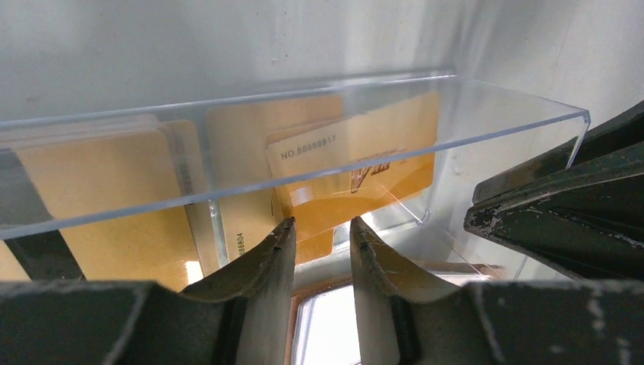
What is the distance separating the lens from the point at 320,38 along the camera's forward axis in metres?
0.123

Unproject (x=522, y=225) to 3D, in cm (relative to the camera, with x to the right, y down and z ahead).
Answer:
(8.4, 1.8, 13.7)

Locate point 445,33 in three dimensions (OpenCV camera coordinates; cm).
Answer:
(5.4, -6.7, 14.6)

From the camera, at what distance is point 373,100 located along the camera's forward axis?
14.5 centimetres

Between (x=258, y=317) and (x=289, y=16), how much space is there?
98mm

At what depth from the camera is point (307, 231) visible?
155 mm

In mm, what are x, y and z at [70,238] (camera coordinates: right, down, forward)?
(-85, 18, 108)

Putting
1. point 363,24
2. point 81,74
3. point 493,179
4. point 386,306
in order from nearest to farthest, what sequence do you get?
1. point 386,306
2. point 81,74
3. point 363,24
4. point 493,179

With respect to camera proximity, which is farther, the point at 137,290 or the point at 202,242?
the point at 202,242

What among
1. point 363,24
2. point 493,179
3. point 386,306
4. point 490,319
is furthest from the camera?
point 493,179

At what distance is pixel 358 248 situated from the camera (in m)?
0.108

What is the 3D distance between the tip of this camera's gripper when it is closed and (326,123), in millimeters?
45

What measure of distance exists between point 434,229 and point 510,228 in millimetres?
78

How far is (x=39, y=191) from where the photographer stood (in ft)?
0.332

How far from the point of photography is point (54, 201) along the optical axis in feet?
0.336

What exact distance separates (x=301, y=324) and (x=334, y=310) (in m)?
0.022

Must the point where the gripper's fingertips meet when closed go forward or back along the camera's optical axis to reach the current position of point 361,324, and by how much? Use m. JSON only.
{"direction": "back", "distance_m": 0.049}

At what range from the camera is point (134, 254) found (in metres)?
0.119

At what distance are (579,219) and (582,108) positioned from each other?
14.5 centimetres

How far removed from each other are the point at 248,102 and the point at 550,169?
0.434ft

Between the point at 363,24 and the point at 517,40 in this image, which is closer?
the point at 363,24

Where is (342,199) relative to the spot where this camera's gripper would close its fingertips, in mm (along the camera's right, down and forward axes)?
(10, -11, 5)

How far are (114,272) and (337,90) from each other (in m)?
0.110

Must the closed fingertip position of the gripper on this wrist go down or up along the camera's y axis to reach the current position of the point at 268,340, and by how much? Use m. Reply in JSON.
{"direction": "down", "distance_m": 0.020}

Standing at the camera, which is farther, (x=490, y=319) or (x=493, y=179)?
(x=493, y=179)

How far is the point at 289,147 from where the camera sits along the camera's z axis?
0.135m

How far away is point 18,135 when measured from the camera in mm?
98
